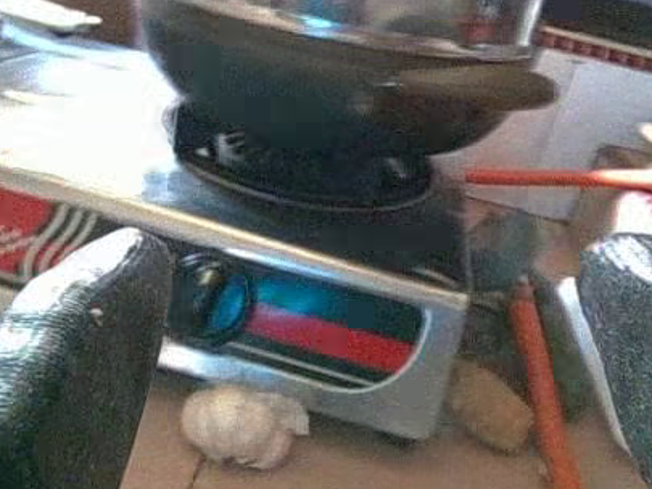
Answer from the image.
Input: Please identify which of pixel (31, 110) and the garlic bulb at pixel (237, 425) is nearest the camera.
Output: Closer: the garlic bulb at pixel (237, 425)
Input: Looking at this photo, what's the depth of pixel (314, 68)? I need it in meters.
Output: Its depth is about 0.334 meters.
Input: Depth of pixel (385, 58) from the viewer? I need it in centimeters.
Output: Approximately 33.2 centimeters.
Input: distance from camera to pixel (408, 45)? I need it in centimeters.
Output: It's about 33.4 centimeters away.
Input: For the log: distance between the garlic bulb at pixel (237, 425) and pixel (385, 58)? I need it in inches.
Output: Just about 7.7 inches.
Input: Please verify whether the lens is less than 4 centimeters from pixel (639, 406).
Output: no
